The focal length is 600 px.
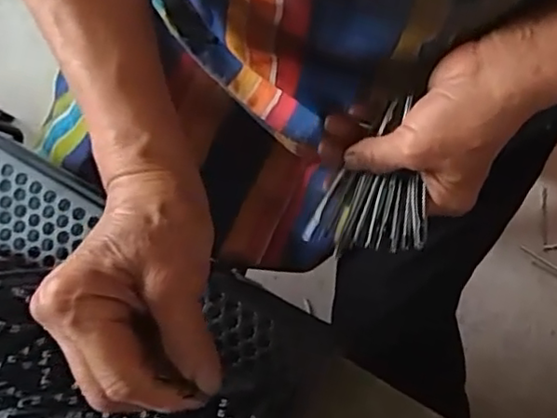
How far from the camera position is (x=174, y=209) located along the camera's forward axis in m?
0.305

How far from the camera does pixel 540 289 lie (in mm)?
890

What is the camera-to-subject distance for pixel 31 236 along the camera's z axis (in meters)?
0.432

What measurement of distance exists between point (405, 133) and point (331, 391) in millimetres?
218

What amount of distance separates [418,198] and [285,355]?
12.9 cm

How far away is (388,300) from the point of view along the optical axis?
0.517 meters

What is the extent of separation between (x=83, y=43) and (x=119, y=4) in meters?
0.028

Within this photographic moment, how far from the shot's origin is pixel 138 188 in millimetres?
312

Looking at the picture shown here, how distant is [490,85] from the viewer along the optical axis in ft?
0.969

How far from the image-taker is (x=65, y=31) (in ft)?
1.055

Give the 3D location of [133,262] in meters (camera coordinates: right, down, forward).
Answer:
(-0.062, 0.024, 0.290)

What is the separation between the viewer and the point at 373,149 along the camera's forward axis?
343mm

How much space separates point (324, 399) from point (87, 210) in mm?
210

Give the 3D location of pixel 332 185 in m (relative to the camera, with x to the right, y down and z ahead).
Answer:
(0.036, -0.015, 0.377)

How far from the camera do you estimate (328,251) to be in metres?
0.536

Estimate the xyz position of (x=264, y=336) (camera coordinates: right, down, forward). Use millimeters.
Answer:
(-5, 79, 385)
